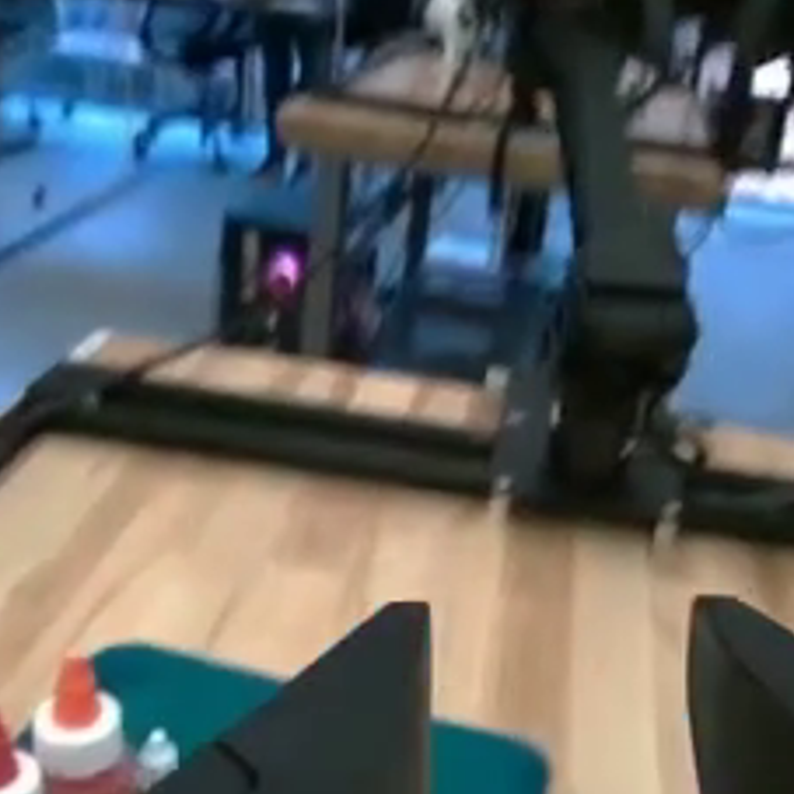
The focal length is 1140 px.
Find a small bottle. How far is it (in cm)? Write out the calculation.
Location: (82, 746)
Opposite edges: (37, 753), (119, 733)
Size in pixels = sqrt((119 - 37)^2 + (753 - 733)^2) = 84 px
Real size ≈ 2.5 cm
Distance from the camera = focal length * real size / size in pixels = 1140 * 2.5 / 84 = 33.9 cm
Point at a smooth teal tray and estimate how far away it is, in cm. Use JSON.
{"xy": [183, 694], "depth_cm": 44.9}
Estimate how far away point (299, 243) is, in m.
2.87
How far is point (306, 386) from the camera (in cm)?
88.5
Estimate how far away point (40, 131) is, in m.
5.01
